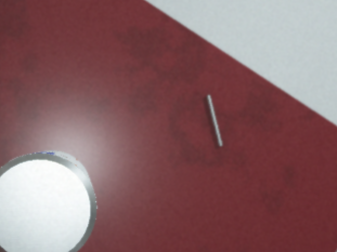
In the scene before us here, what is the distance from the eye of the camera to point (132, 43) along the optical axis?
1.212ft

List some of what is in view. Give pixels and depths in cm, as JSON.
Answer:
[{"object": "can", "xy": [39, 208], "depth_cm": 23.0}]

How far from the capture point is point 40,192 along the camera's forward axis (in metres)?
0.230

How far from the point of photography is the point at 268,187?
0.390 m

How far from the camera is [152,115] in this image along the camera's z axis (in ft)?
1.215

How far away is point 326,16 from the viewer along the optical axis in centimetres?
136.3

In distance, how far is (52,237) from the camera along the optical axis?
0.757 ft

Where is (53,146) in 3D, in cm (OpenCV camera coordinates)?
(-9.9, 1.8, 35.1)

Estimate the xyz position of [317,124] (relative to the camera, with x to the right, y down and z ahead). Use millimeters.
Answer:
(137, 0, 403)

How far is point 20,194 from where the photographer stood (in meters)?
0.228

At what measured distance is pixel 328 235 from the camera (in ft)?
1.316
